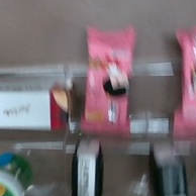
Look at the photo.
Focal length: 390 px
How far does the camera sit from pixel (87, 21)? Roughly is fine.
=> 20 inches
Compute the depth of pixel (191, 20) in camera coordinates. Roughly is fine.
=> 21 inches
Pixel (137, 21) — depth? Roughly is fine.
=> 20 inches
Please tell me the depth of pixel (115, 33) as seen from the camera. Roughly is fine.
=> 19 inches
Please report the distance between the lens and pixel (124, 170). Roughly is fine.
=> 21 inches
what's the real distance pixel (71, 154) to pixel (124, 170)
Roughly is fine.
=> 3 inches
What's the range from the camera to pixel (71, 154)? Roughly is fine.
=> 20 inches
